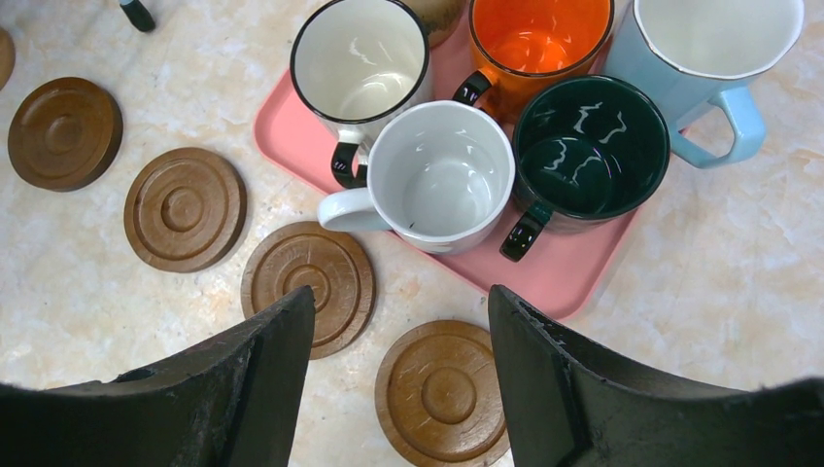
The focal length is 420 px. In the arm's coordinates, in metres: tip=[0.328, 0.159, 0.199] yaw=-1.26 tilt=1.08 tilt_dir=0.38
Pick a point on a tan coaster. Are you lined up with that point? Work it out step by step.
Tan coaster: at (184, 213)
Going straight down, the gripper lands at: (433, 311)
Gap right in the picture: about -0.214 m
Gap up in the picture: about 0.082 m
Picture right, in the arm's axes = (cos(yaw), sin(yaw)) = (cos(-1.26), sin(-1.26)) = (0.306, -0.952)
Picture up, in the arm's axes = (-sin(yaw), cos(yaw)) = (0.952, 0.306)
Move = gap right * picture right + gap up * picture up = -0.214 * (0.306, -0.952) + 0.082 * (0.952, 0.306) = (0.013, 0.229) m
Goal = tip + move = (0.328, 0.159) + (0.013, 0.229) = (0.341, 0.388) m
Distance to move = sqrt(0.013^2 + 0.229^2) = 0.229 m
Lined up (within 0.02 m)? 0.229 >= 0.02, so no
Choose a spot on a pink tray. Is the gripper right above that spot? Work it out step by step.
Pink tray: at (556, 274)
Going straight down, the gripper lands at: (433, 311)
Gap right in the picture: about 0.094 m
Gap up in the picture: about 0.027 m
Picture right, in the arm's axes = (cos(yaw), sin(yaw)) = (cos(-1.26), sin(-1.26)) = (0.306, -0.952)
Picture up, in the arm's axes = (-sin(yaw), cos(yaw)) = (0.952, 0.306)
Move = gap right * picture right + gap up * picture up = 0.094 * (0.306, -0.952) + 0.027 * (0.952, 0.306) = (0.054, -0.081) m
Goal = tip + move = (0.328, 0.159) + (0.054, -0.081) = (0.382, 0.078) m
Distance to move = sqrt(0.054^2 + (-0.081)^2) = 0.097 m
Lined up (within 0.02 m)? 0.097 >= 0.02, so no
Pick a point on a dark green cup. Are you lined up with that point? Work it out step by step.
Dark green cup: at (591, 143)
Going straight down, the gripper lands at: (433, 311)
Gap right in the picture: about 0.120 m
Gap up in the picture: about 0.121 m
Picture right, in the arm's axes = (cos(yaw), sin(yaw)) = (cos(-1.26), sin(-1.26)) = (0.306, -0.952)
Picture up, in the arm's axes = (-sin(yaw), cos(yaw)) = (0.952, 0.306)
Move = gap right * picture right + gap up * picture up = 0.120 * (0.306, -0.952) + 0.121 * (0.952, 0.306) = (0.152, -0.077) m
Goal = tip + move = (0.328, 0.159) + (0.152, -0.077) = (0.480, 0.082) m
Distance to move = sqrt(0.152^2 + (-0.077)^2) = 0.170 m
Lined up (within 0.02 m)? 0.170 >= 0.02, so no
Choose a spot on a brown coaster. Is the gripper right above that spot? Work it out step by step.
Brown coaster: at (307, 255)
Going straight down, the gripper lands at: (433, 311)
Gap right in the picture: about -0.101 m
Gap up in the picture: about 0.044 m
Picture right, in the arm's axes = (cos(yaw), sin(yaw)) = (cos(-1.26), sin(-1.26)) = (0.306, -0.952)
Picture up, in the arm's axes = (-sin(yaw), cos(yaw)) = (0.952, 0.306)
Move = gap right * picture right + gap up * picture up = -0.101 * (0.306, -0.952) + 0.044 * (0.952, 0.306) = (0.011, 0.110) m
Goal = tip + move = (0.328, 0.159) + (0.011, 0.110) = (0.339, 0.269) m
Distance to move = sqrt(0.011^2 + 0.110^2) = 0.111 m
Lined up (within 0.02 m)? 0.111 >= 0.02, so no
